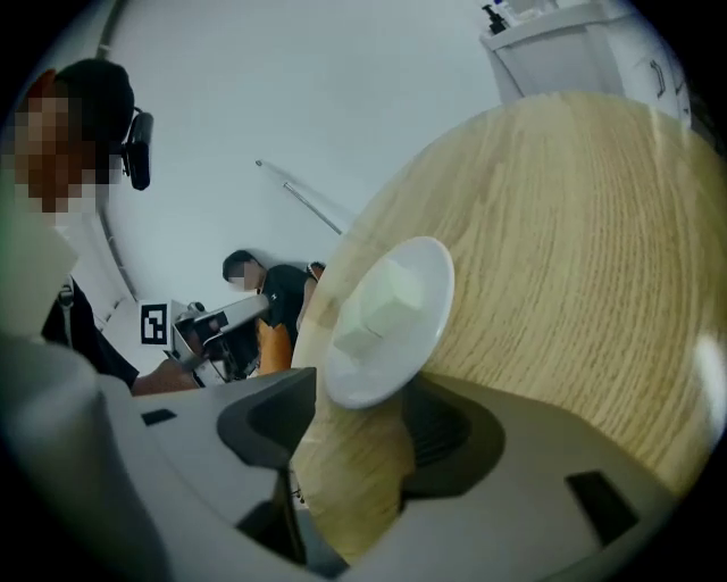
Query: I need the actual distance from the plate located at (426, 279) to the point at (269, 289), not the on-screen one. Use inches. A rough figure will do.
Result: 41
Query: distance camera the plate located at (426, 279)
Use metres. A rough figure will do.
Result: 0.14
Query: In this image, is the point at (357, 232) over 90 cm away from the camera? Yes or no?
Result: no
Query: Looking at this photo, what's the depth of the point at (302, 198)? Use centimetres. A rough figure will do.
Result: 70
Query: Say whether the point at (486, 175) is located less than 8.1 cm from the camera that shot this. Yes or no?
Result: no
